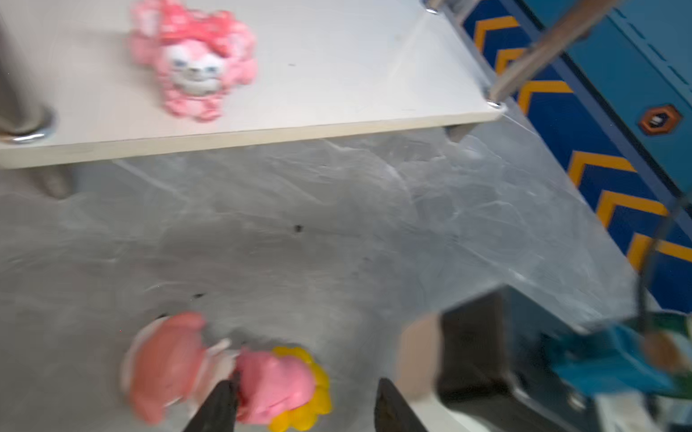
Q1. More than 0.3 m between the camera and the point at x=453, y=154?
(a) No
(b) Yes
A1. (b)

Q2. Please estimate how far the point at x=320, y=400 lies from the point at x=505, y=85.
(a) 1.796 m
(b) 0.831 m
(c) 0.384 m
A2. (c)

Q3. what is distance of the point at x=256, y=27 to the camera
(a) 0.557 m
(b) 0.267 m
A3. (b)

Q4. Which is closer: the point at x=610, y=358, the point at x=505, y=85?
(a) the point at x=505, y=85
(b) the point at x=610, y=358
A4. (b)

